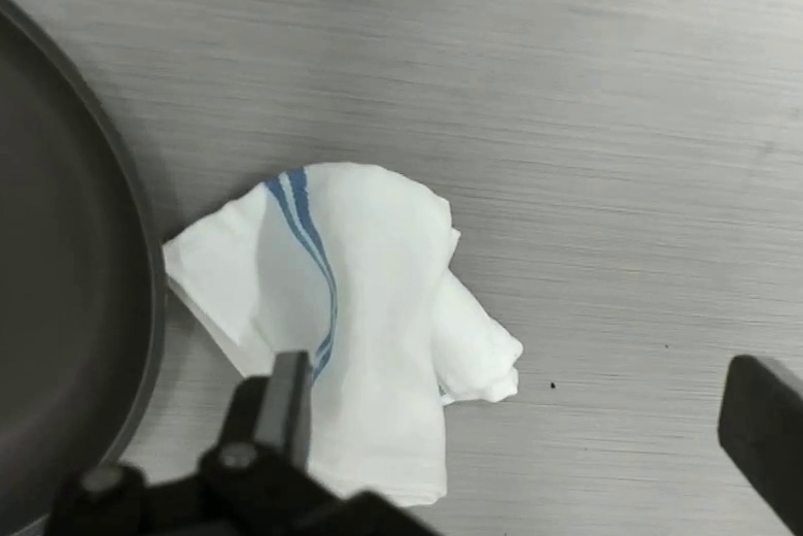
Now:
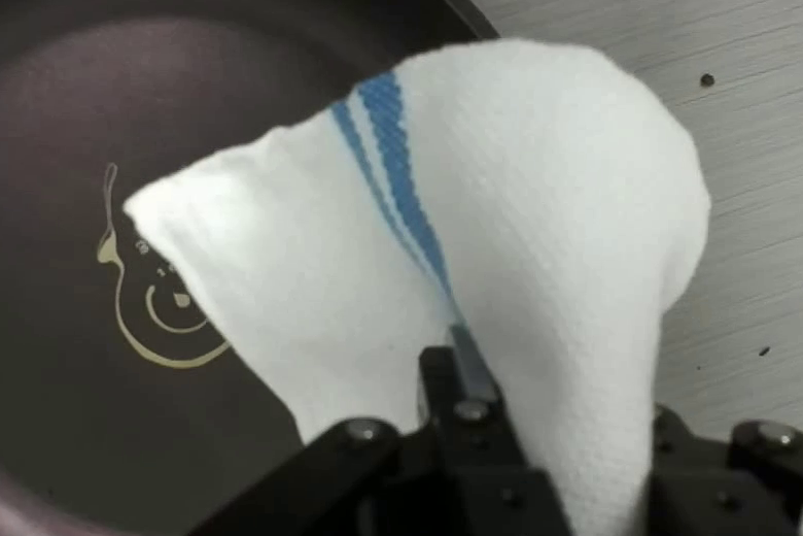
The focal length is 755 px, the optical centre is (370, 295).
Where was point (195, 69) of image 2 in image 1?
out of view
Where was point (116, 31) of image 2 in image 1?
out of view
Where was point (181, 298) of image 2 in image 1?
out of view
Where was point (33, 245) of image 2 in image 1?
out of view
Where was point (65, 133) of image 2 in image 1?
out of view
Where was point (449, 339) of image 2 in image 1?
moved
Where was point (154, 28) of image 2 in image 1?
out of view
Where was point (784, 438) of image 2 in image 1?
on the gripper
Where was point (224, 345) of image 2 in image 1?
out of view
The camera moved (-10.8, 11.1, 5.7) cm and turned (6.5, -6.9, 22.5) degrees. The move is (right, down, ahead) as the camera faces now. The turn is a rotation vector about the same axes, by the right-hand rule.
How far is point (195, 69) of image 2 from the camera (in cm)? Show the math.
Match in image 1: out of view, so can't triangulate
Depth ≈ 31.1 cm
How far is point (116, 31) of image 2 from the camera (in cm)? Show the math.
Match in image 1: out of view, so can't triangulate
Depth ≈ 30.5 cm
